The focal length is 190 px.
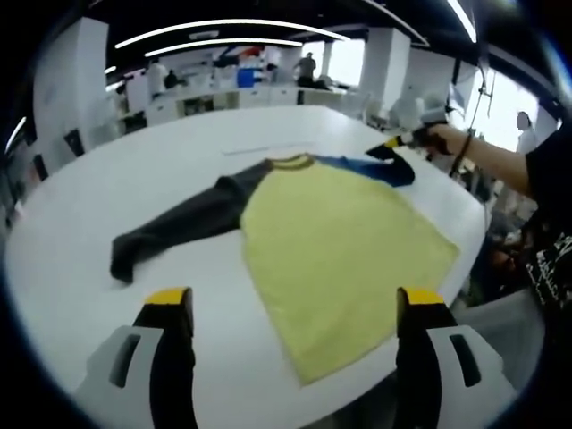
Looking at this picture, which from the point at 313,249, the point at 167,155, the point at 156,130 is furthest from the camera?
the point at 156,130

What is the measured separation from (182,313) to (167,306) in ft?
0.03

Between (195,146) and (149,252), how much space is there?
0.41 meters

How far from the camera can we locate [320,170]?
0.45 m

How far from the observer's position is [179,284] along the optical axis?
0.21m

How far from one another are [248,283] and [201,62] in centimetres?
681.4

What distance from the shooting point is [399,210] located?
1.195 feet

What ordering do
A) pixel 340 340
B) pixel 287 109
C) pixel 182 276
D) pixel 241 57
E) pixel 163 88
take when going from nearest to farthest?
pixel 340 340
pixel 182 276
pixel 287 109
pixel 163 88
pixel 241 57

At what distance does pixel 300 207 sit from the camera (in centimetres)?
34.0

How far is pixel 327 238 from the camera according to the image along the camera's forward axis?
29.4cm

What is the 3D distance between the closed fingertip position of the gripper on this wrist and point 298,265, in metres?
0.13

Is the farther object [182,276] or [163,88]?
[163,88]

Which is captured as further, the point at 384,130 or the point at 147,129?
the point at 384,130

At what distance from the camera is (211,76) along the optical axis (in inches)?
65.51

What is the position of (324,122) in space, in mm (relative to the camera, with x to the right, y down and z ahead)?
(147, -406, 806)

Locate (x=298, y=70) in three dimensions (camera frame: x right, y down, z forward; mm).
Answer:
(136, -3201, 3471)

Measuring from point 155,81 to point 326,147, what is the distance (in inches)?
172.06

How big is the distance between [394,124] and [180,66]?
6256 mm

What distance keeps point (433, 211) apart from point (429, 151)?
0.15m

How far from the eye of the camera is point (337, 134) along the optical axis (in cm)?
69.0

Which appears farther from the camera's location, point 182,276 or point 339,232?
point 339,232

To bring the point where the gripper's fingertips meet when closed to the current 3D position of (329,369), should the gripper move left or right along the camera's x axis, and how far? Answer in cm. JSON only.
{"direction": "right", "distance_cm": 4.2}

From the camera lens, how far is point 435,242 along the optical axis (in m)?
0.30

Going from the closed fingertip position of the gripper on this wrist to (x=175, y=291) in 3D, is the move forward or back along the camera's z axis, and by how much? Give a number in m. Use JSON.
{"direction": "back", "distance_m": 0.041}

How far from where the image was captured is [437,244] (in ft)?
0.97

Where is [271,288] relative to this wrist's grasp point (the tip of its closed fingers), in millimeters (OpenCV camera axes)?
(-25, 47, 100)

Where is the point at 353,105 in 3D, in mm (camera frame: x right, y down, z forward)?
(846, -1477, 2270)
